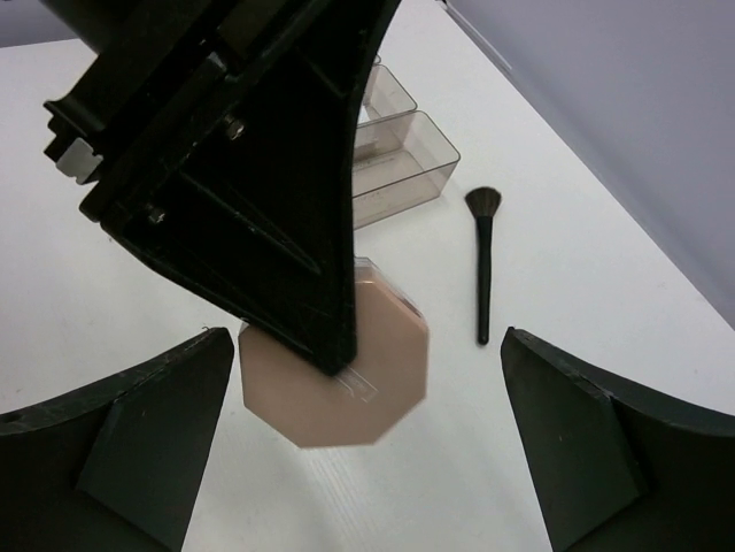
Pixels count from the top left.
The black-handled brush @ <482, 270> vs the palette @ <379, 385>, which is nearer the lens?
palette

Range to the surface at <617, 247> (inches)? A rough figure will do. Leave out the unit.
21

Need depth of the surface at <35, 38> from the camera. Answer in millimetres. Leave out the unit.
519

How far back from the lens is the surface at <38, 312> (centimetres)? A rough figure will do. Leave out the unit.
36

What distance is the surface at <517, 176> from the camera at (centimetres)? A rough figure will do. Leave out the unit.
56

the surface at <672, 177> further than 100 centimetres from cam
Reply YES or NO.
NO

